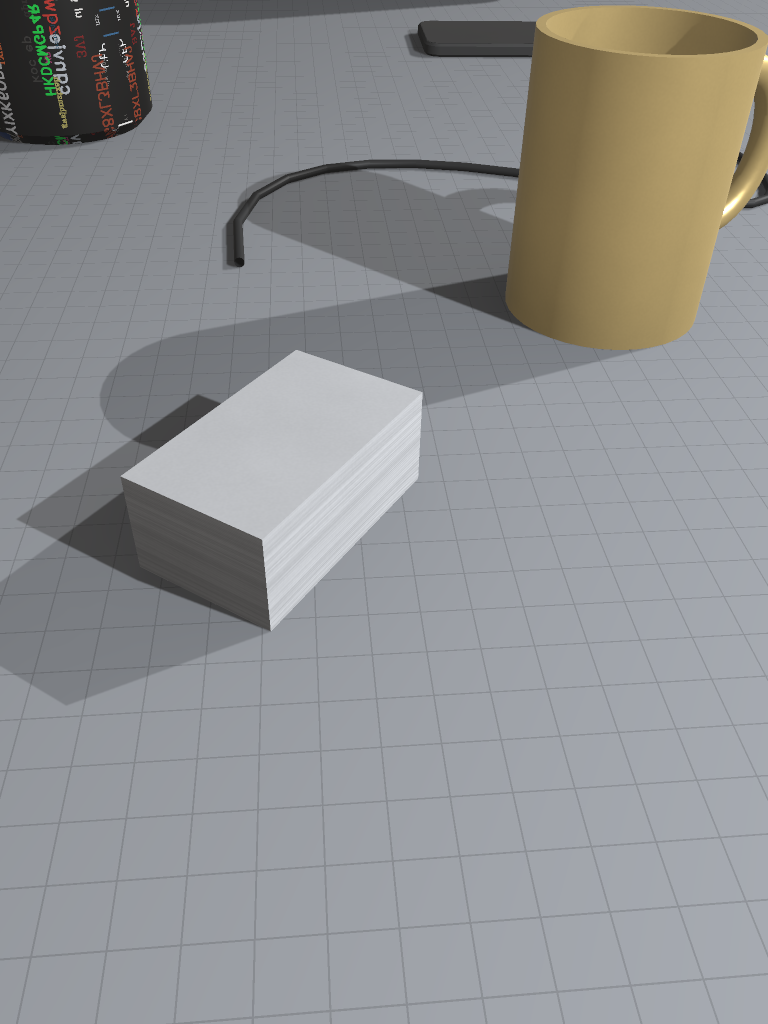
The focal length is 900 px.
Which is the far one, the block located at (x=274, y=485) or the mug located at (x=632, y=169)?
Farther: the mug

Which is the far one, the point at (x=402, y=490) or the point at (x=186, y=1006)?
Farther: the point at (x=402, y=490)

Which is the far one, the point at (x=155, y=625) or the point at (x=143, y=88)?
Farther: the point at (x=143, y=88)

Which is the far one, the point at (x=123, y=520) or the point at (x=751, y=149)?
Farther: the point at (x=751, y=149)

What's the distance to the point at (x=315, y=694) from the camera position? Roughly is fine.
The depth is 0.19 meters.

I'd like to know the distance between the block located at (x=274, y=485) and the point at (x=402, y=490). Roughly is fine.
~0.05 meters

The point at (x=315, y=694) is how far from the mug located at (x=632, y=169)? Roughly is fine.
approx 0.18 meters

